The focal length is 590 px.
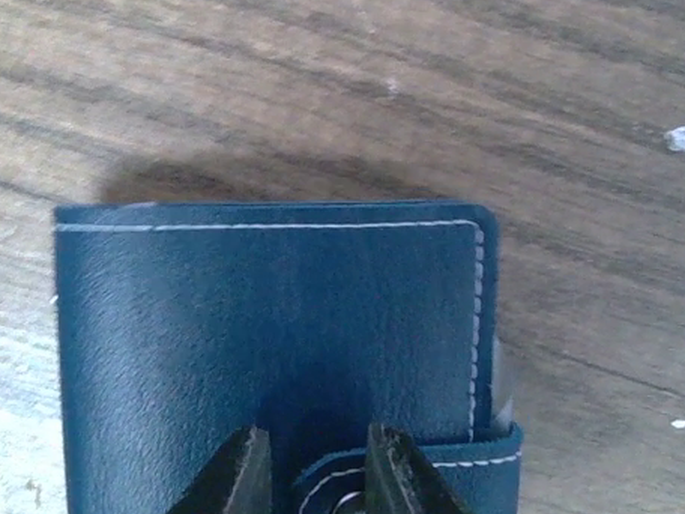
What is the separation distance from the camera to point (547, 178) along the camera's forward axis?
0.12m

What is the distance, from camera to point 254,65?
0.11 metres

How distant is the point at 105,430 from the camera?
94 mm

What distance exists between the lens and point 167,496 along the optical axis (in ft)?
0.32

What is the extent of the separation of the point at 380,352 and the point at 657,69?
0.253ft

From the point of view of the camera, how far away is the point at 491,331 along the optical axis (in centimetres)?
10.2

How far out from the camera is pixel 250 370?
9.5cm

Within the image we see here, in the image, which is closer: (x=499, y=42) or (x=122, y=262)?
(x=122, y=262)

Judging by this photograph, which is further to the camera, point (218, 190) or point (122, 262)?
point (218, 190)

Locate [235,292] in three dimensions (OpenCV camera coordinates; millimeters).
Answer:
(-17, 6, 94)

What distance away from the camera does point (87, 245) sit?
3.54 inches

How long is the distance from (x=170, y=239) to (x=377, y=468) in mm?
46

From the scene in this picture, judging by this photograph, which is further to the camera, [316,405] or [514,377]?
[514,377]

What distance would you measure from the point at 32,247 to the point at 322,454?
0.07m

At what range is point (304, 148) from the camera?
112 millimetres

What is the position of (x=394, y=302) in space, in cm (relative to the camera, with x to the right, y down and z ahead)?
(0.8, 0.8, 9.8)

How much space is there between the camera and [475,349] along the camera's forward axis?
101mm

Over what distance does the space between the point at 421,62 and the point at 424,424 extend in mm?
66

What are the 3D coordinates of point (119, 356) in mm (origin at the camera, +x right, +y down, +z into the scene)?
(-36, 16, 93)

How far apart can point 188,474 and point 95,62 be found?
0.250ft

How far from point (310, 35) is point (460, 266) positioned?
51 millimetres
